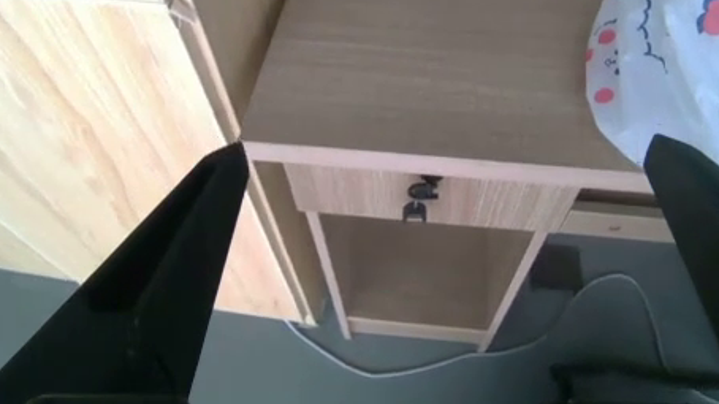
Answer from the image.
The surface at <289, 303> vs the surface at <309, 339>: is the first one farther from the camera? No
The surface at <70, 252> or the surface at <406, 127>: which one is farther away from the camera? surface at <70, 252>
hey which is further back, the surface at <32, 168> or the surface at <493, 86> surface at <32, 168>
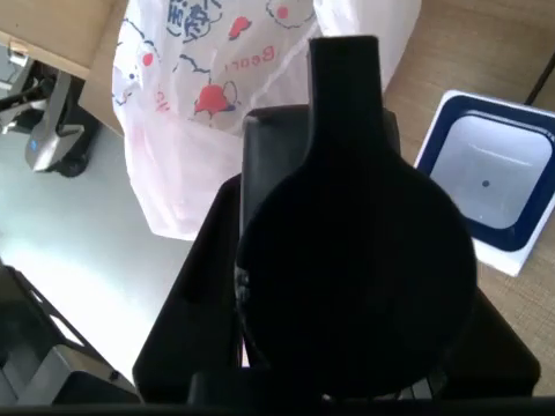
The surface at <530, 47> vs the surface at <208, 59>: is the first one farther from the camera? No
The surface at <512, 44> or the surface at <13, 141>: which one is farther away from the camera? surface at <13, 141>
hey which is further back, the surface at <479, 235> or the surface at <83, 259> surface at <83, 259>
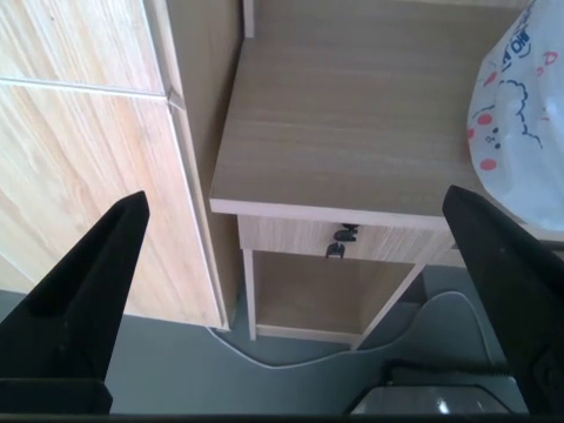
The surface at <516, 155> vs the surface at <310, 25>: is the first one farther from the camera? No
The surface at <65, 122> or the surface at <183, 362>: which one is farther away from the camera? surface at <183, 362>
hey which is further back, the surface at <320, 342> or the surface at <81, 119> surface at <320, 342>
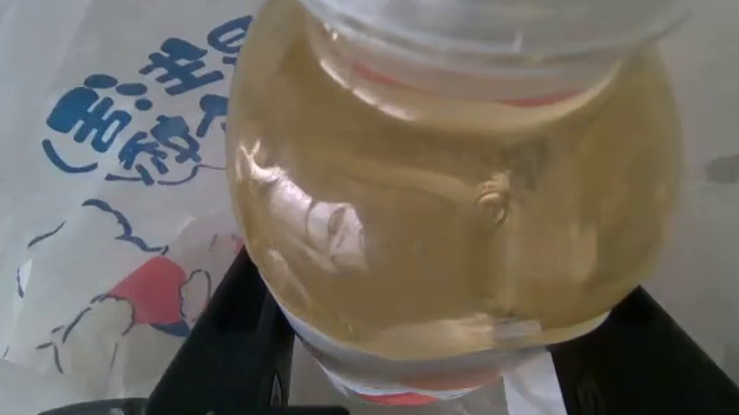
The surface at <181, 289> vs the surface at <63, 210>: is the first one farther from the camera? Yes
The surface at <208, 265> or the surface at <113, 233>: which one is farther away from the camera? surface at <208, 265>
